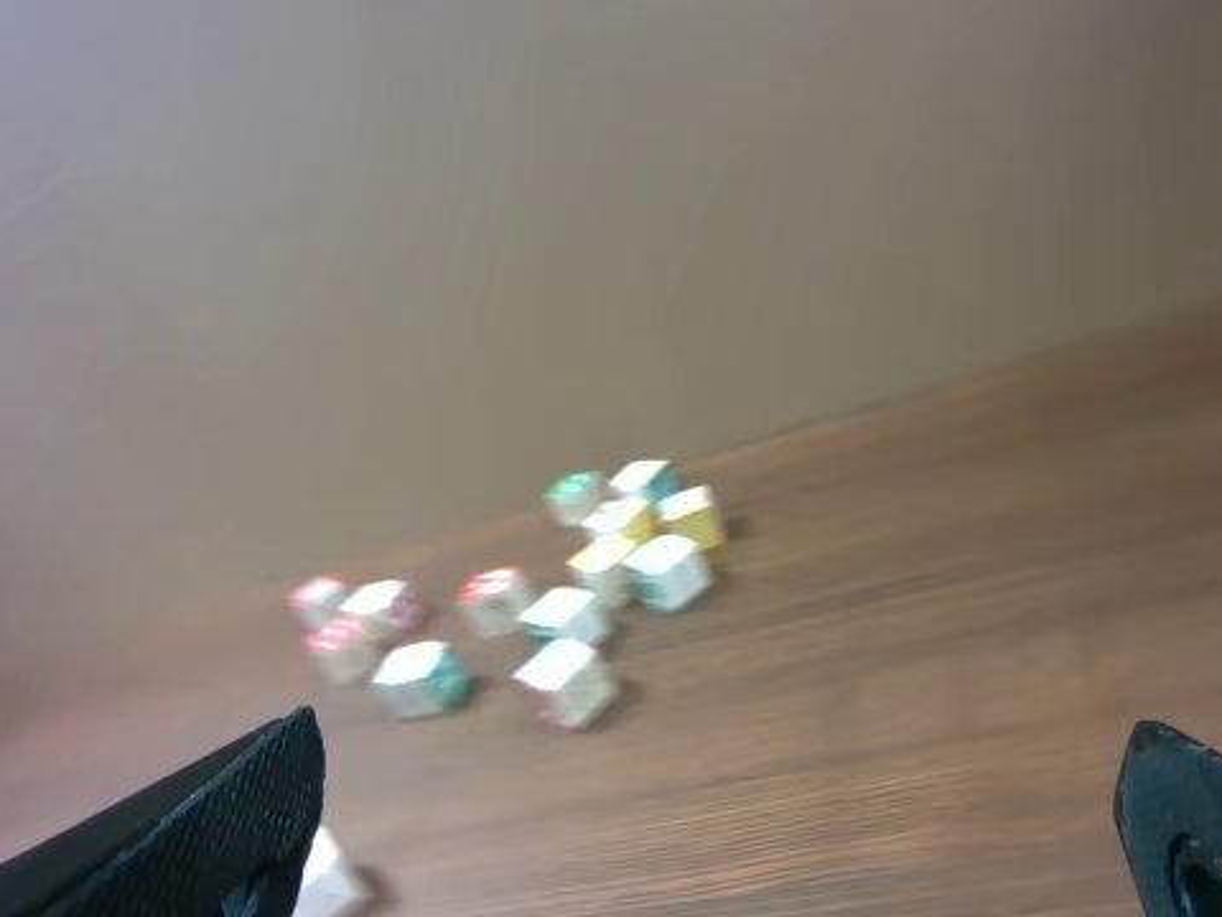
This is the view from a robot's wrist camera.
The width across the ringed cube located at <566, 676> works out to 40 millimeters.
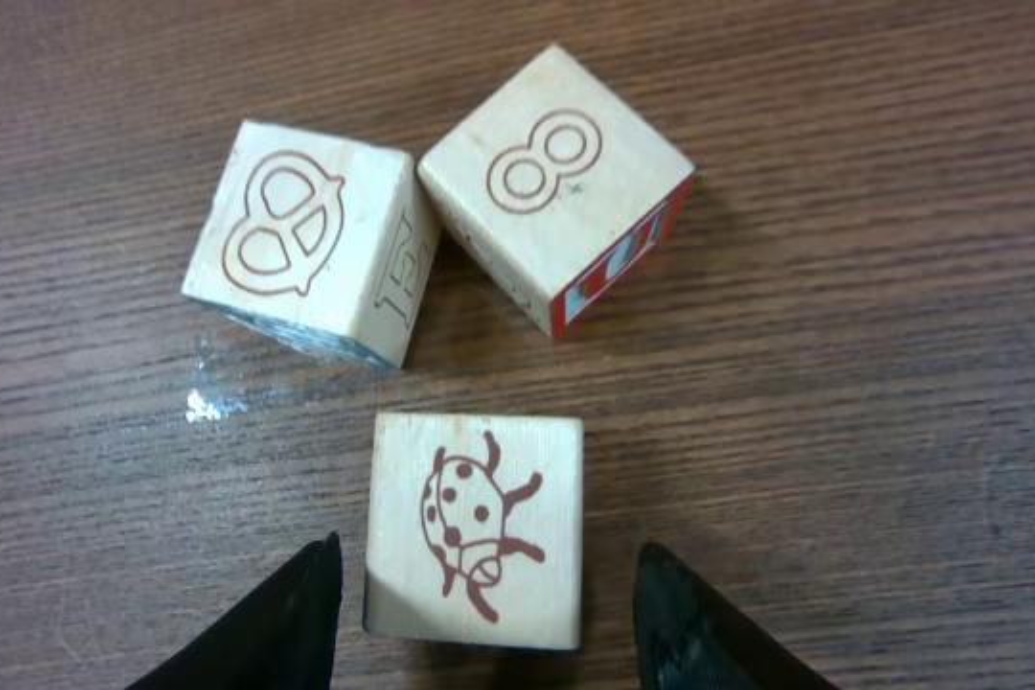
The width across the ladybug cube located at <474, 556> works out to 29 millimeters.
